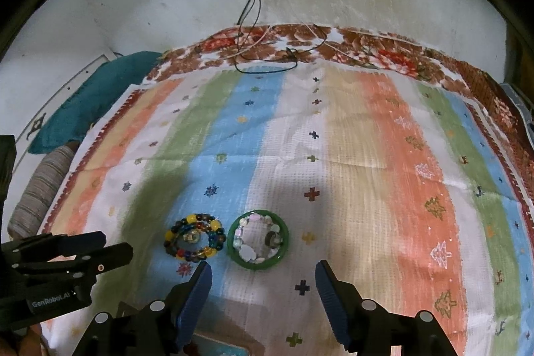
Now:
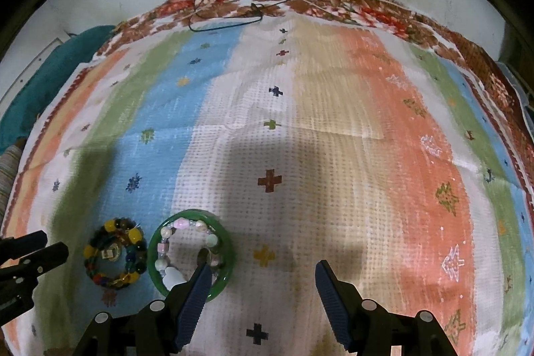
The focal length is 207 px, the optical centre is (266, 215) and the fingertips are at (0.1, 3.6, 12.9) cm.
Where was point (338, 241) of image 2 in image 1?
[354, 231]
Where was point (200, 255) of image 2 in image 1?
[266, 237]
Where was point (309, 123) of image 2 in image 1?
[336, 158]
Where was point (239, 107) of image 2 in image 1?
[289, 145]
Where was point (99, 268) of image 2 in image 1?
[180, 246]
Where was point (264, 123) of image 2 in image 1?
[307, 157]
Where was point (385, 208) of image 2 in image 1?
[385, 213]
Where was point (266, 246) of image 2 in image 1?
[310, 232]
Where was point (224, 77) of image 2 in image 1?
[276, 120]
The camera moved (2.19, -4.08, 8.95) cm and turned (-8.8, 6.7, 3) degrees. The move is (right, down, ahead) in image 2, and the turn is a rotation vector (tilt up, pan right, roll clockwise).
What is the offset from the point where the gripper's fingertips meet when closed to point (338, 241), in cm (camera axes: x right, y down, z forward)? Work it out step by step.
Match in image 1: (354, 231)
Lens distortion: small
With the camera's turn undone = (354, 231) rotated by (8.8, -6.7, -3) degrees = (327, 195)
Disparity in y = 195 − 241 = -46 px
Pixels from centre = 195 − 215 = -20 px
Depth = (focal length × move down − pixels from centre × move ahead) / disparity = (207 × (-4.08) − (-20) × 8.95) / (-46) = (-844.56 − (-179)) / (-46) = -665.56 / (-46) = 14.5 cm
Right of the camera ≈ 5.3 cm
Down from the camera ≈ 1.9 cm
Offset = (right, down, depth) − fingertips = (5.3, 1.9, 14.5) − (0.1, 3.6, 12.9) = (5.2, -1.7, 1.6) cm
Between the fingers? no
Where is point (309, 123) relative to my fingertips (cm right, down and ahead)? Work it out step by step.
Match in image 1: (336, 158)
Lens distortion: small
With the camera's turn undone = (336, 158) rotated by (8.8, -6.7, -3) degrees = (309, 121)
Disparity in y = 121 − 123 = -2 px, too small to triangulate
Depth by eye ≈ 18.3 cm
Right of the camera ≈ 4.1 cm
Down from the camera ≈ -9.0 cm
Offset = (right, down, depth) − fingertips = (4.1, -9.0, 18.3) − (0.1, 3.6, 12.9) = (4.0, -12.6, 5.4) cm
Between the fingers? no
